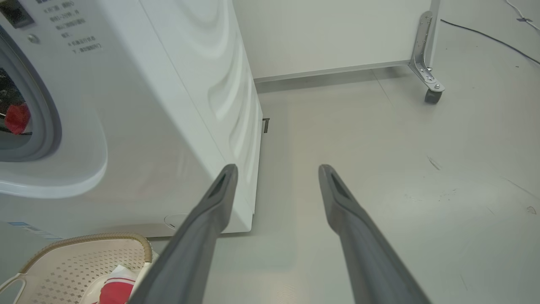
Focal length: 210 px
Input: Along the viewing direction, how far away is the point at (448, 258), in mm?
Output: approx. 366 millimeters
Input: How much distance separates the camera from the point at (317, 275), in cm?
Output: approx. 38.9 centimeters
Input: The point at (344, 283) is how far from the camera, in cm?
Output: approx. 37.2 centimeters
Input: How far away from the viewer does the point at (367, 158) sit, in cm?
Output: approx. 56.1 centimeters
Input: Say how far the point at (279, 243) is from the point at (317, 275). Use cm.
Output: approx. 9.5 centimeters
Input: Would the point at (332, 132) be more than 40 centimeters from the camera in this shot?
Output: yes
